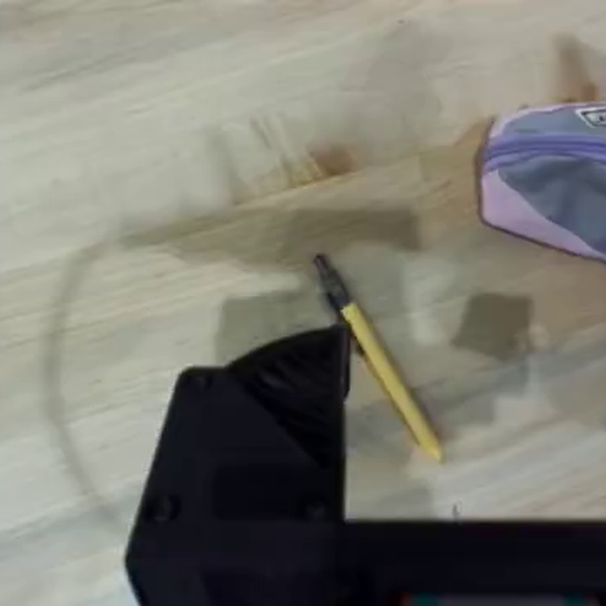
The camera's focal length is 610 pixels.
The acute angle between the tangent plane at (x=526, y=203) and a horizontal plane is 69°.
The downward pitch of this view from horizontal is 86°.
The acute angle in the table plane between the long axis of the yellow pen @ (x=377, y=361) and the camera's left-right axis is 59°.
